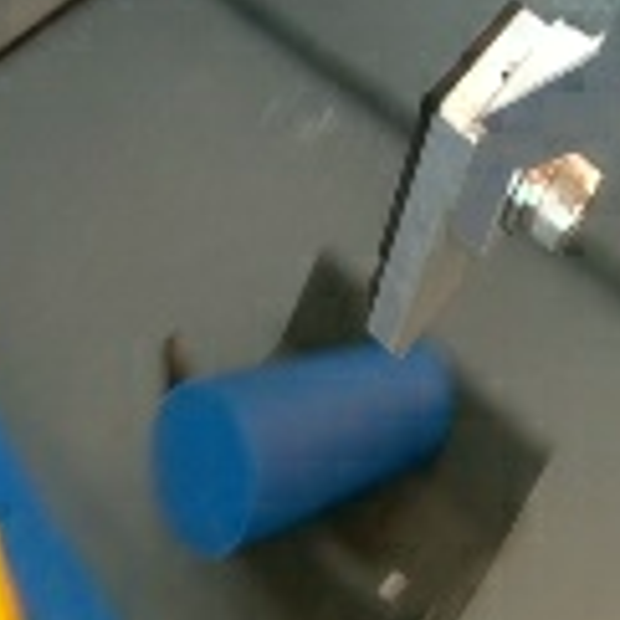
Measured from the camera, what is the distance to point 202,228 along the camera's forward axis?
44.2 centimetres

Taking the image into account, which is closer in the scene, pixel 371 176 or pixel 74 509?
pixel 74 509

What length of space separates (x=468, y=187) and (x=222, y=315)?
30.7cm

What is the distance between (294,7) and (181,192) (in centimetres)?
13.5

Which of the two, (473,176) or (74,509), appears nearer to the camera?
(473,176)

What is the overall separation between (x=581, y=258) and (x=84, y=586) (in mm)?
299

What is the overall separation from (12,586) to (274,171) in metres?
0.249

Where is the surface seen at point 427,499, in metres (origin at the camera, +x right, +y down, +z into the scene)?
(0.049, 0.061, 0.366)

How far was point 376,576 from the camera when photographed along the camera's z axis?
0.345 meters

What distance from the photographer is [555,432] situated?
40.1cm

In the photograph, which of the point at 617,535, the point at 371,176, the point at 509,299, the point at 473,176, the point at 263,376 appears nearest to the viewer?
the point at 473,176

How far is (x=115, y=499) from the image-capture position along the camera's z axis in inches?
13.95

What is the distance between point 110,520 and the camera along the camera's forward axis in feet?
1.147

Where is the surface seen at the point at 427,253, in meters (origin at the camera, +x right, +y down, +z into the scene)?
(0.017, -0.006, 0.124)

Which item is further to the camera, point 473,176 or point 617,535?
point 617,535

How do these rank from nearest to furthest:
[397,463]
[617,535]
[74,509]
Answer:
[397,463], [74,509], [617,535]

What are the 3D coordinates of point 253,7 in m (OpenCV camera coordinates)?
(-0.038, -0.153, 0.538)

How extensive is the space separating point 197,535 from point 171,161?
0.255 m

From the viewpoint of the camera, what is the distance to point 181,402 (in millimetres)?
244

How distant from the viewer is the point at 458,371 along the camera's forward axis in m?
0.365

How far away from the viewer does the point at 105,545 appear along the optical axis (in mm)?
343

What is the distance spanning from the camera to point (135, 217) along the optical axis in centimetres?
44.0

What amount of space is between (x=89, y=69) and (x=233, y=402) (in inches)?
12.55
